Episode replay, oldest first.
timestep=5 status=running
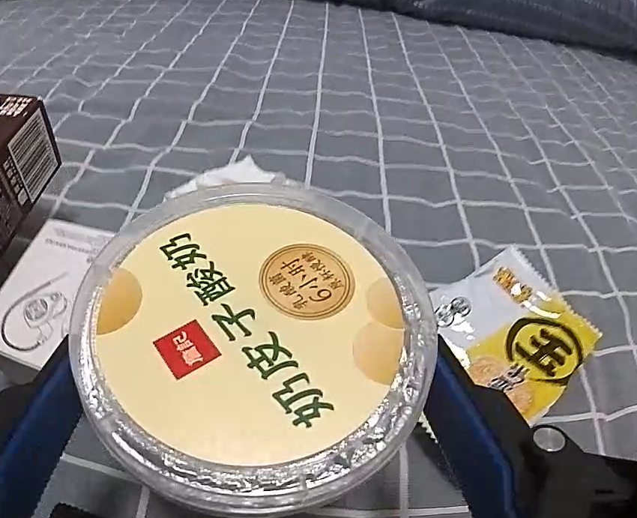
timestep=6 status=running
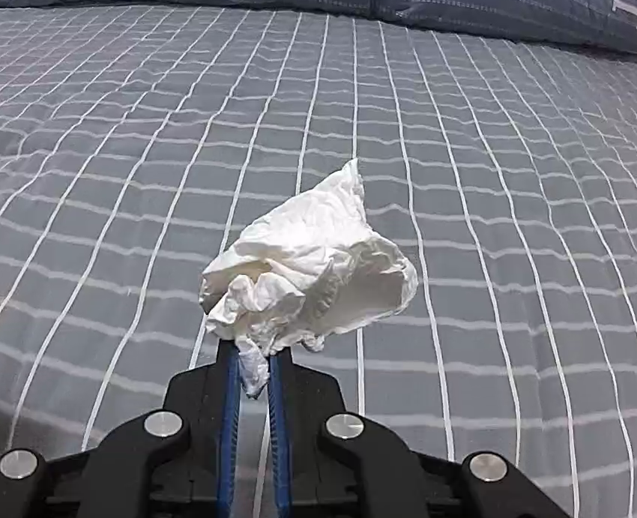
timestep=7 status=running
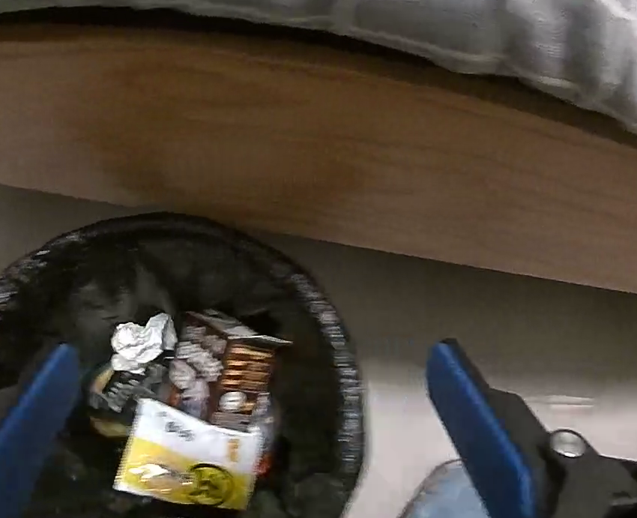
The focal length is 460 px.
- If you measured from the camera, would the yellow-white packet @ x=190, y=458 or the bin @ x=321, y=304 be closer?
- The bin
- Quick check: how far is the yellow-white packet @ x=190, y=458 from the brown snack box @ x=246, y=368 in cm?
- 9.5 cm
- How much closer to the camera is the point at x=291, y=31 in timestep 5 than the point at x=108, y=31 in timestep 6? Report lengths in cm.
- 17.6 cm
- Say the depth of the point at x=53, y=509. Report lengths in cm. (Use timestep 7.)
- 26.8 cm
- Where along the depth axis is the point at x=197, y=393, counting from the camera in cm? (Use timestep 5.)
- 9.2 cm
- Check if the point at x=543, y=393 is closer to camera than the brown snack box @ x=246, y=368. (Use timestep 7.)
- Nope
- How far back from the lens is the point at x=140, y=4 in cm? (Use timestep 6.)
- 78.2 cm
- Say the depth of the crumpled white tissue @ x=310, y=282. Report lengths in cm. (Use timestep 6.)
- 10.5 cm
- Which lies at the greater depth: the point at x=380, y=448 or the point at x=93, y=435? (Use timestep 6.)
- The point at x=93, y=435
